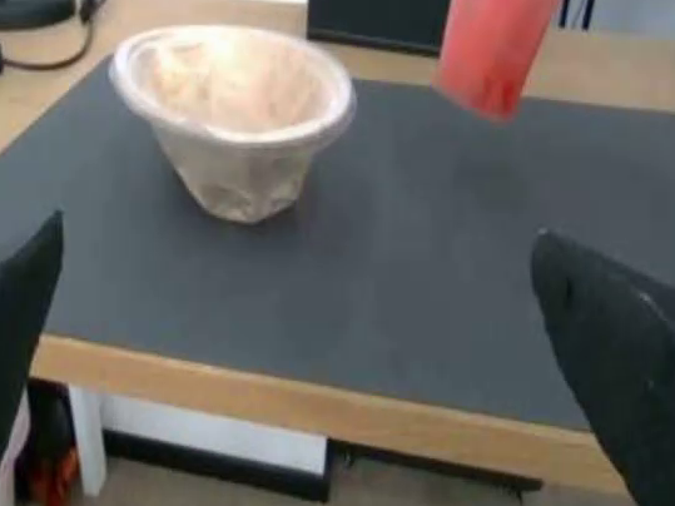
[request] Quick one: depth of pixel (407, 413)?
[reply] 12.4 in
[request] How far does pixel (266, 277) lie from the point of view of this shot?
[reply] 14.9 in
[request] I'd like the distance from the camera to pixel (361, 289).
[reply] 14.9 in
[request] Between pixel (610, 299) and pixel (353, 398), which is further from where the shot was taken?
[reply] pixel (353, 398)
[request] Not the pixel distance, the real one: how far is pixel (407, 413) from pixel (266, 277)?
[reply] 4.4 in
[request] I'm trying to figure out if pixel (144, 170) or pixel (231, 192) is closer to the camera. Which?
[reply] pixel (231, 192)
